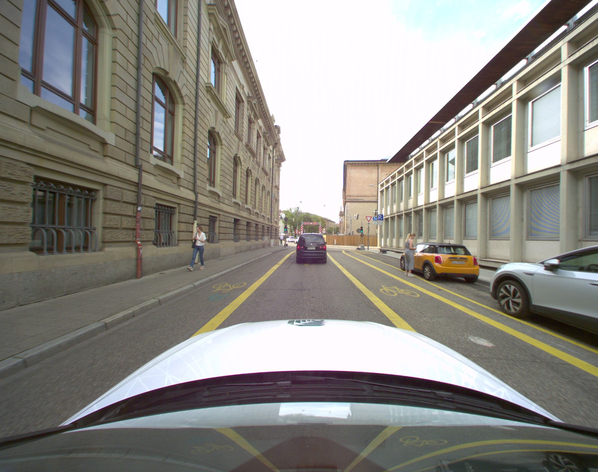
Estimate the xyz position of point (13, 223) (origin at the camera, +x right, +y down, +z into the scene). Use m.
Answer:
(-5.41, -0.21, 4.17)

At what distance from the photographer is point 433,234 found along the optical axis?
1714 cm

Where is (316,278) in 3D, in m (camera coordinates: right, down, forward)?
(0.47, 1.57, 8.13)

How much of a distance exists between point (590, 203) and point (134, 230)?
15191mm

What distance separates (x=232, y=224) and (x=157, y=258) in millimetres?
8137

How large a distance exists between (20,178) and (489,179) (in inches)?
666

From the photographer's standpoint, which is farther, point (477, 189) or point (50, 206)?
point (477, 189)

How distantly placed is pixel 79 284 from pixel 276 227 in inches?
1196

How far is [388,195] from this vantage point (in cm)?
2711

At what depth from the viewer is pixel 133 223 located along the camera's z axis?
23.0 ft

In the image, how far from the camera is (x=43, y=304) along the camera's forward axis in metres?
4.35

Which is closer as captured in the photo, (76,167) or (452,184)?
(76,167)

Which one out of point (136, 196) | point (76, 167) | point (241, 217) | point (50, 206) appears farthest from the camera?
point (241, 217)

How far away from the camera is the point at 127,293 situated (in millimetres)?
5382

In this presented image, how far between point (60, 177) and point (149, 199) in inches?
106

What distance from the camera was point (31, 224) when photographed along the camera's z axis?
4447 mm

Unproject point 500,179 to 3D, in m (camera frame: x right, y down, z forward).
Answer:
(9.65, -2.66, 10.96)

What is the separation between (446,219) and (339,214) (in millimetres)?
64152

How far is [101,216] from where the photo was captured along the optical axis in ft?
19.9

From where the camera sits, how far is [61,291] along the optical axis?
4907 millimetres

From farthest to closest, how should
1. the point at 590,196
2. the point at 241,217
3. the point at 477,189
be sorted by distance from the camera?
the point at 241,217
the point at 477,189
the point at 590,196

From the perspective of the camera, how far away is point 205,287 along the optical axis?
22.1 feet
